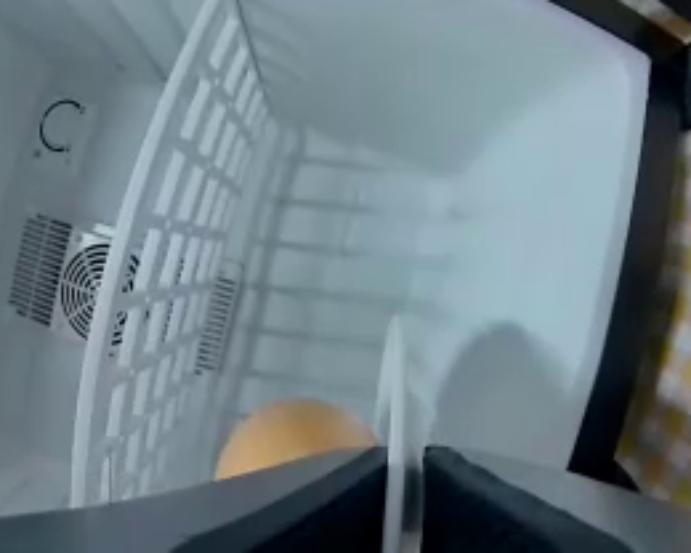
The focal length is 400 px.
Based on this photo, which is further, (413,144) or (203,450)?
(203,450)

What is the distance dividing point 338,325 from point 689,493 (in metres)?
0.262

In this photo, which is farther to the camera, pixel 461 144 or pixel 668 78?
pixel 461 144

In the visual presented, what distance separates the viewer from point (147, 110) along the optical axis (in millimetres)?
312

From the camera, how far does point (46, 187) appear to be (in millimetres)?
313

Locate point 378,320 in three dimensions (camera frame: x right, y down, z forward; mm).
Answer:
(27, 37, 331)

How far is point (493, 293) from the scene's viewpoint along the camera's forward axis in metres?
0.213

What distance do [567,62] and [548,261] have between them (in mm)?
87

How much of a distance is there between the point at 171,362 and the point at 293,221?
143 millimetres

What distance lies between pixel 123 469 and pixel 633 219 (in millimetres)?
267

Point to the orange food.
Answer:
(291, 440)

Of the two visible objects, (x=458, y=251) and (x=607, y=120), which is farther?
(x=458, y=251)

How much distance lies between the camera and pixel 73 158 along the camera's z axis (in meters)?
0.313

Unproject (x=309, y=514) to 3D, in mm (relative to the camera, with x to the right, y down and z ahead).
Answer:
(-8, 45, 70)

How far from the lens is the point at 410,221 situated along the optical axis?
328 millimetres

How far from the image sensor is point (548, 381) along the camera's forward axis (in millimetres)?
146

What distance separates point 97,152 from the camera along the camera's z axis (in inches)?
12.35

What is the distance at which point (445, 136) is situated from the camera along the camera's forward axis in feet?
0.816
